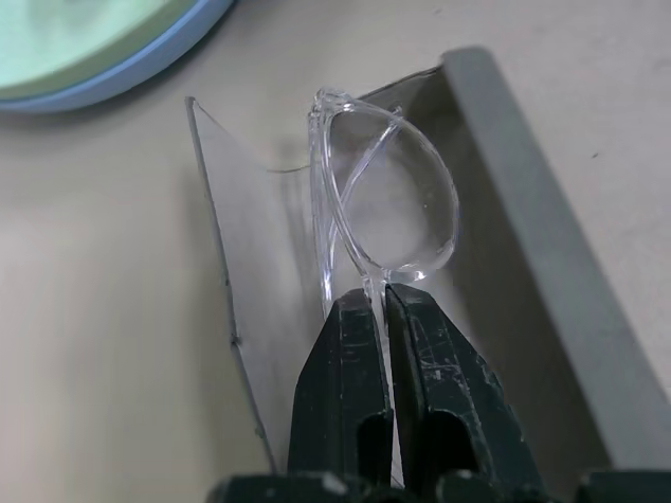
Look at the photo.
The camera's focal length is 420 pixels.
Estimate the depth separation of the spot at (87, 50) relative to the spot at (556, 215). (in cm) Approximately 5.7 centimetres.
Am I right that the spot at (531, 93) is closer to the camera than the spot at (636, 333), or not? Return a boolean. False
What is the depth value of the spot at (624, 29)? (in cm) Approximately 13.7 centimetres.
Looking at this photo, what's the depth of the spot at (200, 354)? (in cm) Approximately 13.9 centimetres.
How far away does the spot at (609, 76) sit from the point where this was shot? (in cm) Approximately 13.3 centimetres.
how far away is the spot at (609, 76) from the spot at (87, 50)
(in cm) Approximately 19.1 centimetres.
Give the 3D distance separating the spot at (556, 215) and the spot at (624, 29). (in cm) Approximately 8.2 centimetres.
